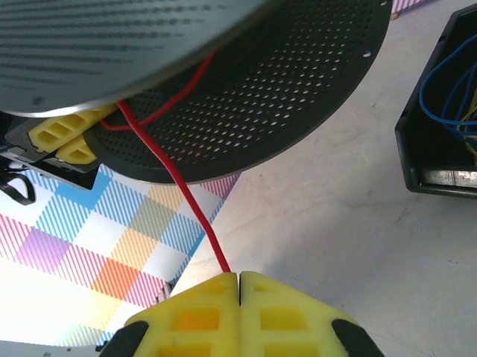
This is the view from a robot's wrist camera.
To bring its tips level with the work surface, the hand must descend 0.23 m.
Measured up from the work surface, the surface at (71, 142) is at 0.31 m.
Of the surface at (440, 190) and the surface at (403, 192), the surface at (403, 192) is lower.
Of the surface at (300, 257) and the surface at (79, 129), the surface at (300, 257) is lower.
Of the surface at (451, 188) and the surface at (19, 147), the surface at (451, 188) is lower.
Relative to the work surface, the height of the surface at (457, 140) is 0.02 m.
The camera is 0.28 m above the work surface.
